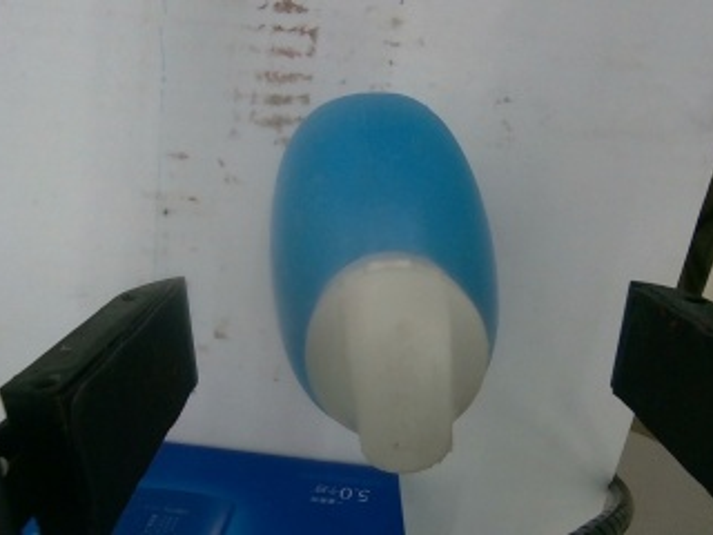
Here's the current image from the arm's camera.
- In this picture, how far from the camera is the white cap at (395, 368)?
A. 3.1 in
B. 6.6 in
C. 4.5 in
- A.
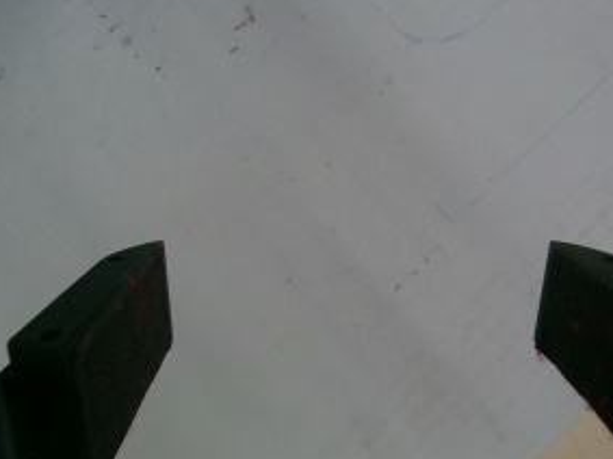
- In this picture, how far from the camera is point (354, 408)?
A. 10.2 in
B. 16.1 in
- A.
